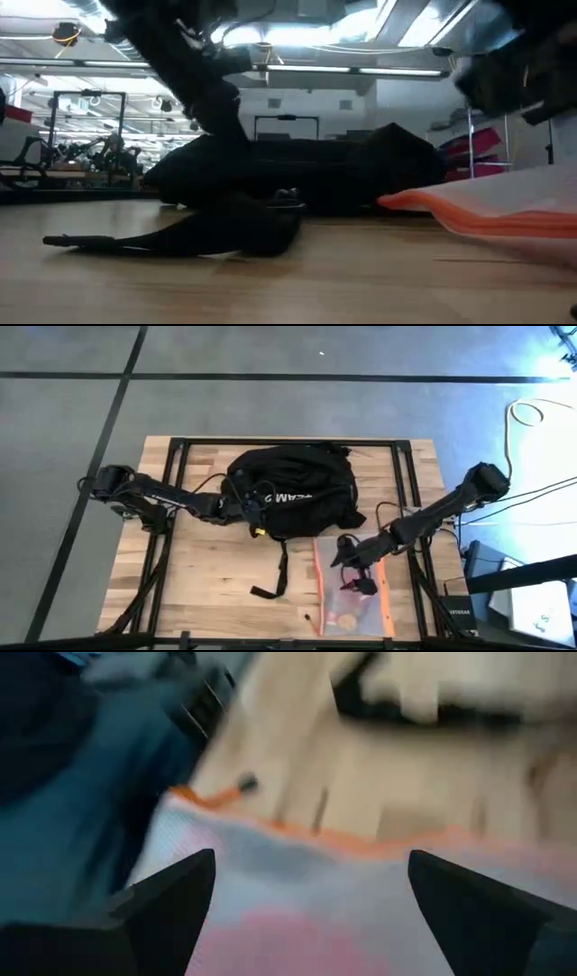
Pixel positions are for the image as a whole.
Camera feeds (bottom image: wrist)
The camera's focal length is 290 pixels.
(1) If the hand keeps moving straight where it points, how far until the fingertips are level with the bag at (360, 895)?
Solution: 0.070 meters
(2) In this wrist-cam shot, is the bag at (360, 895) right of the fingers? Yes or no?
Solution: yes
